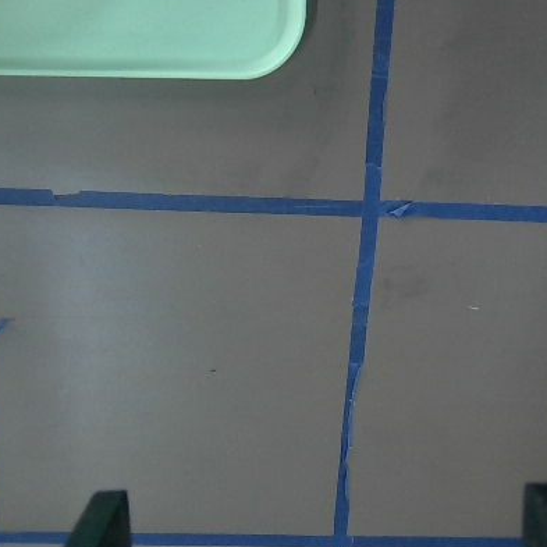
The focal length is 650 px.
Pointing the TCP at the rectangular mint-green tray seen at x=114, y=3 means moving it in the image up.
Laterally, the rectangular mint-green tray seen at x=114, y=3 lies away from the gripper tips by ten centimetres to the left.
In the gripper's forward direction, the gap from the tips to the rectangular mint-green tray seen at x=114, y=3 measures twenty-two centimetres.
